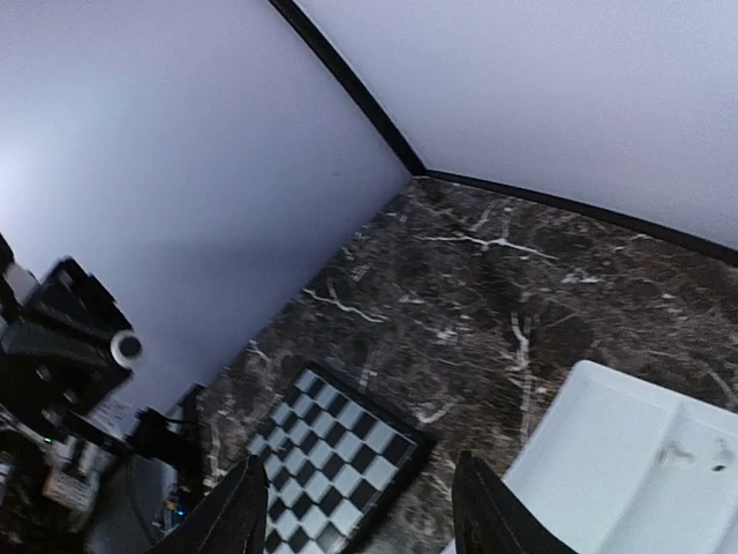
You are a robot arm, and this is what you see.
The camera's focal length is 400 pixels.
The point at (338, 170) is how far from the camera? Approximately 832 millimeters
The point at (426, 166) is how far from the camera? Approximately 868 millimeters
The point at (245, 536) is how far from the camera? Approximately 78 millimeters
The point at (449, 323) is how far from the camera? Approximately 501 millimeters
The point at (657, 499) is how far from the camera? Approximately 212 millimeters
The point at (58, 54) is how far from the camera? Approximately 522 millimeters
